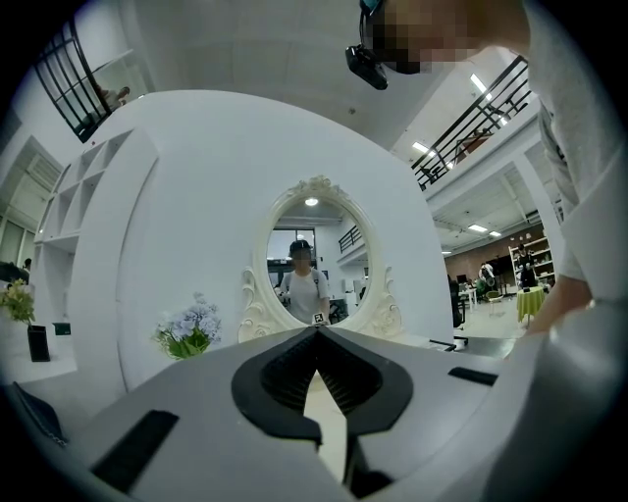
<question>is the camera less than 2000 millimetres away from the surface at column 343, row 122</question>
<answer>nope</answer>
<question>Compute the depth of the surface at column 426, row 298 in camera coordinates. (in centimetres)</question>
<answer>68.5 centimetres</answer>
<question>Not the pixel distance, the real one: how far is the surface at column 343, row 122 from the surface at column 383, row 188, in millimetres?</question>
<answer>3988 millimetres</answer>
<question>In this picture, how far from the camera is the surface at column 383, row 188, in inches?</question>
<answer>32.7 inches</answer>
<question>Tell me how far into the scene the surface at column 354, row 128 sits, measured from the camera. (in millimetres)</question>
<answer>3370 millimetres</answer>
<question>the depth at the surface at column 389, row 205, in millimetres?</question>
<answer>797 millimetres</answer>
